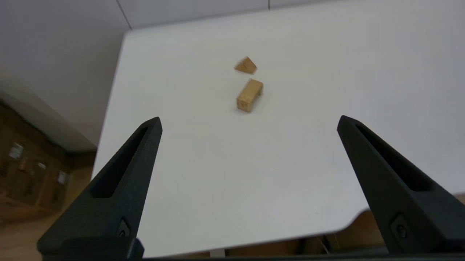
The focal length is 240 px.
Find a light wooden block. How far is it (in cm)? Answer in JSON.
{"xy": [252, 91], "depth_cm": 45.8}
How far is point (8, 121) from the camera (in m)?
0.922
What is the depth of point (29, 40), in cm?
66.5
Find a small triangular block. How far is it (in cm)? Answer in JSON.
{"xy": [246, 66], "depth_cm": 53.6}
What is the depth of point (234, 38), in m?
0.605
